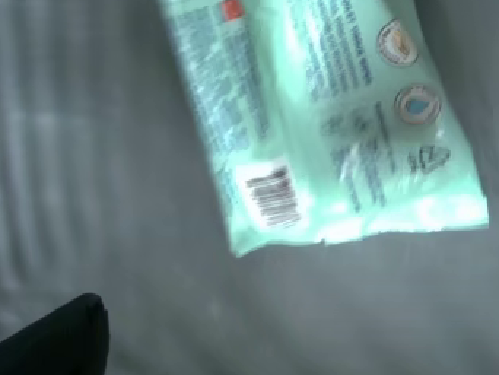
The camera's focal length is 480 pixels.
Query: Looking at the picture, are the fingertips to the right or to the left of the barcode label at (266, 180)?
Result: right
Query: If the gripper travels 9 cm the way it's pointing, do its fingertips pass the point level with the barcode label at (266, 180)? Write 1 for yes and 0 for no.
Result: 1
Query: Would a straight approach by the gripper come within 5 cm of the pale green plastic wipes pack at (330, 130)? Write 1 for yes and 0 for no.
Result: 1
